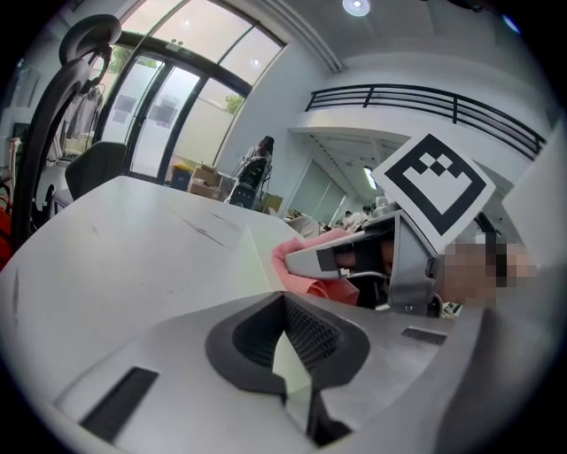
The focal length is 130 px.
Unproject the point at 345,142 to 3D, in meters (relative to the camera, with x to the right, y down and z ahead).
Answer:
(1.485, -1.980, 2.653)

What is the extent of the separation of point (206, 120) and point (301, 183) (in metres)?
3.07

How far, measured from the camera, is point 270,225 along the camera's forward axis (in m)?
0.53

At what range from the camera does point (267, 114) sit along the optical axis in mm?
2468

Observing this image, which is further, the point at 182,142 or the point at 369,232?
the point at 182,142

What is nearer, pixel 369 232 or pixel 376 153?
pixel 369 232

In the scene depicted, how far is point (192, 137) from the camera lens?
210.5 centimetres

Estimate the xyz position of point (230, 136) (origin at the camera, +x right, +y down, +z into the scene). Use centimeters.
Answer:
(-105.4, -187.0, 234.7)

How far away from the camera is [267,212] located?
327.9 cm

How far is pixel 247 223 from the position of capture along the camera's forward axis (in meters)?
0.44

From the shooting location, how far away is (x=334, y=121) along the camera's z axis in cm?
199.0

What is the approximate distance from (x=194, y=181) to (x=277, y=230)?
2.10 meters

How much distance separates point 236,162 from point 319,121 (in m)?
1.92

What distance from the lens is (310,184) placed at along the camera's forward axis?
4.42 m

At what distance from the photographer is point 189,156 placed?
2.25 m

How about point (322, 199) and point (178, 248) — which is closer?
point (178, 248)

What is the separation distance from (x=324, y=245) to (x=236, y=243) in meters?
0.23
